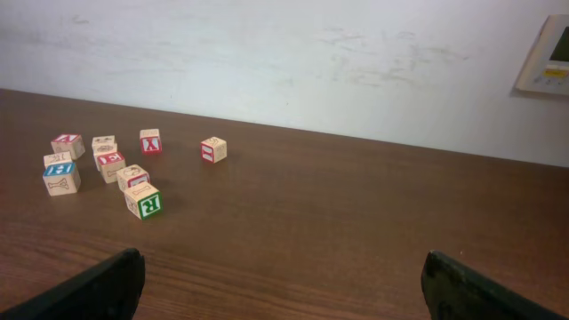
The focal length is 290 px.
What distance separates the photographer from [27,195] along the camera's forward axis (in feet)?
1.223

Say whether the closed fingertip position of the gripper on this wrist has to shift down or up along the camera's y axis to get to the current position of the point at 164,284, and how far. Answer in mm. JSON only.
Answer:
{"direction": "down", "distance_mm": 88}

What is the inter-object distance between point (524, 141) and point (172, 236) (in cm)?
67.5

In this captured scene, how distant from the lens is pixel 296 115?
0.629m

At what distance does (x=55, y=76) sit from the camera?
0.674 m

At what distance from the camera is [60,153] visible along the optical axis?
1.341ft

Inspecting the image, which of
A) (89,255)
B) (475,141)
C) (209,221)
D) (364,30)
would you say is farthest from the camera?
(475,141)

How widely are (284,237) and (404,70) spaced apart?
407 millimetres

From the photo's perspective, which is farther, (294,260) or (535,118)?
(535,118)

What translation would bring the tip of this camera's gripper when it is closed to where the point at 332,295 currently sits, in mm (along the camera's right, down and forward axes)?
(50, 101, 190)

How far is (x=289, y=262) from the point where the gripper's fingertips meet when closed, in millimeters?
236

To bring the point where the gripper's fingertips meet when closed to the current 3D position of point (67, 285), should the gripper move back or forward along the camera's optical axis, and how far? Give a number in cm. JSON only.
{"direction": "back", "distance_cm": 2.8}

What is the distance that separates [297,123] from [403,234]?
342 millimetres

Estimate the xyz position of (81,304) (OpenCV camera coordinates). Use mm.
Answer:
(-47, 34, 67)

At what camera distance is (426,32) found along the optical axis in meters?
0.515

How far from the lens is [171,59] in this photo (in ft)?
2.015

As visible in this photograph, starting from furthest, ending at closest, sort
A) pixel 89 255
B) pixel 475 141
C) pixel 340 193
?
pixel 475 141 → pixel 340 193 → pixel 89 255

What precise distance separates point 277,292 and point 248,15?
492mm

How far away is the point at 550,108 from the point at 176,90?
0.755m

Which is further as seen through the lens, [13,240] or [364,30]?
[364,30]

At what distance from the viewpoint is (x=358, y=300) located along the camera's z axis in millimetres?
283

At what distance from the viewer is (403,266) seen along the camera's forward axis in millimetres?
326

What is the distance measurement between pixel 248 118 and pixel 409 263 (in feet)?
1.458

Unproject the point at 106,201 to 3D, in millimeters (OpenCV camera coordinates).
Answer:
(-231, 56, 377)

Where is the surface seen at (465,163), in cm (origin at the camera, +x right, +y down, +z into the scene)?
(36.6, 0.8, 57.1)

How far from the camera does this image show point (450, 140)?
0.600 m
